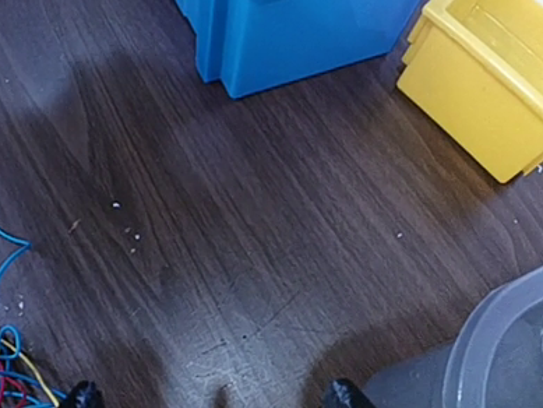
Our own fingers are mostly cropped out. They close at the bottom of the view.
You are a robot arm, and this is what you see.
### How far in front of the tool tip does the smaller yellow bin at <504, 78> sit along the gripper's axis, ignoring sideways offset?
about 15.7 cm

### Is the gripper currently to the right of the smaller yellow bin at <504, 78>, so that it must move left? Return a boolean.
false

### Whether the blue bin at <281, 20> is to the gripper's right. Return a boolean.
true

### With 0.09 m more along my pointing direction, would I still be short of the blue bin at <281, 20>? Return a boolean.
true

